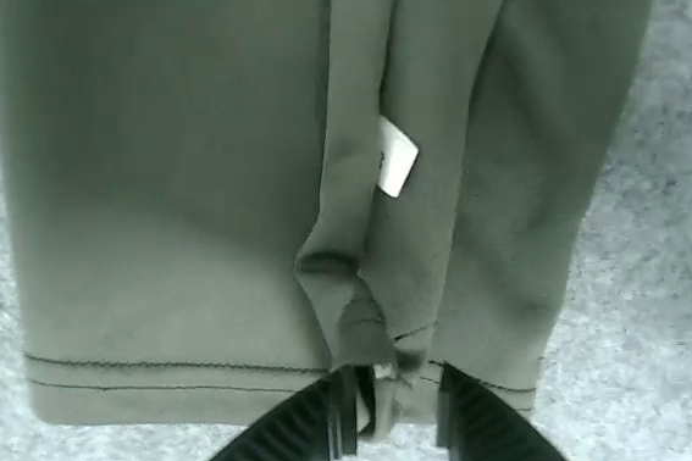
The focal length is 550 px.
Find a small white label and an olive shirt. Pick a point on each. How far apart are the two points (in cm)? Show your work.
Small white label: pixel (393, 157), depth ≈ 14.0 cm
Olive shirt: pixel (184, 217), depth ≈ 14.6 cm
Difference across the image ≈ 5.7 cm
Depth difference = 14.6 - 14.0 = 0.6 cm
Straight-line distance = sqrt(difference across the image^2 + depth difference^2) = sqrt(5.7^2 + 0.6^2) = 5.7 cm
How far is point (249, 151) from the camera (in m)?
0.141
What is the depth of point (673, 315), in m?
0.177
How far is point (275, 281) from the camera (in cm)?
15.3
